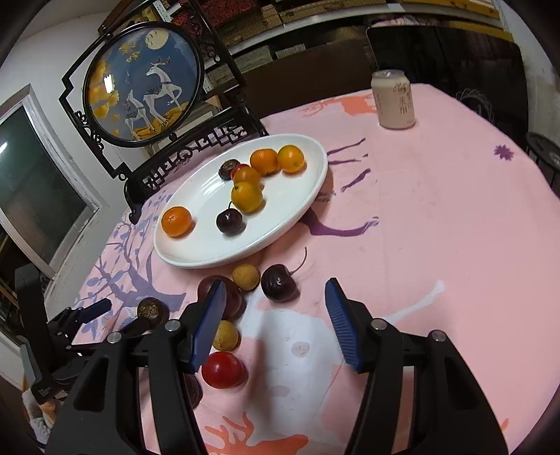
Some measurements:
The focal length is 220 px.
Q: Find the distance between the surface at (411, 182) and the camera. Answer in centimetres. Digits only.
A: 19.4
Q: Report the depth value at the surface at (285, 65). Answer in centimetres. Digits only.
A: 85.1
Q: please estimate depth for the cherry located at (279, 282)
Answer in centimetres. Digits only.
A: 16.1
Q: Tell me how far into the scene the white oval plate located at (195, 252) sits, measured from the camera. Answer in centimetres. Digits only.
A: 24.9
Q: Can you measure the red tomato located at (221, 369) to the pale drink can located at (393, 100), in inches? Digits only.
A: 14.6
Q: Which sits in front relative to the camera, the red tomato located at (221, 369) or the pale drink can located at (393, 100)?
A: red tomato
